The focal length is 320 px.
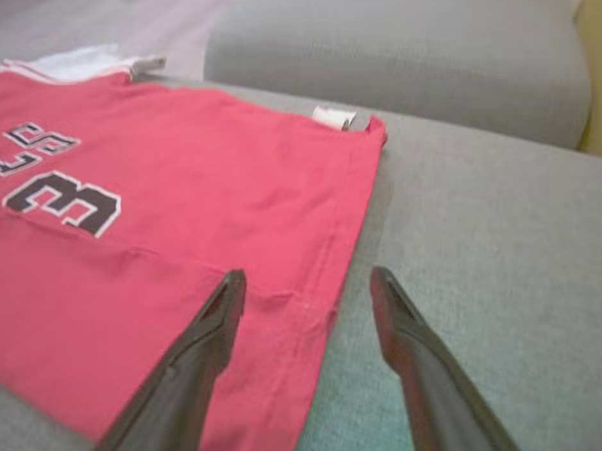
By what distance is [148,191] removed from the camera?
19.6 cm

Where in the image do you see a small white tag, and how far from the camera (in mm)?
[334, 117], 254 mm

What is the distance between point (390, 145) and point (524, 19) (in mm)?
395

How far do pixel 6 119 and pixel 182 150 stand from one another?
6.28 inches

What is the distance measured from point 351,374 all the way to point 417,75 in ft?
1.30

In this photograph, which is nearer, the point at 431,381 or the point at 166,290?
the point at 431,381

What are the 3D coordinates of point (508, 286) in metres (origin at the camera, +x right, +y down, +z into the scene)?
(0.109, 0.032, 0.162)

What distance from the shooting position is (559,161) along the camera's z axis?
24.6cm

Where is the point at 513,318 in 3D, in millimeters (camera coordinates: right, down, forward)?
(105, 46, 151)

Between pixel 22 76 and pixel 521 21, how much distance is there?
604 mm

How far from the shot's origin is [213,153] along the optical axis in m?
0.22

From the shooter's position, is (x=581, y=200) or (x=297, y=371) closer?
(x=297, y=371)

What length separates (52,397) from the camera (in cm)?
12.0

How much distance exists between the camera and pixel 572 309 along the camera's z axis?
154 mm

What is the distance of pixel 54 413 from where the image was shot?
4.62 inches

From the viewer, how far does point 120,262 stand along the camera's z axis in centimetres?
16.1

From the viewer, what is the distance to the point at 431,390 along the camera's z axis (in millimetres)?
63

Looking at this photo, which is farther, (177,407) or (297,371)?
(297,371)
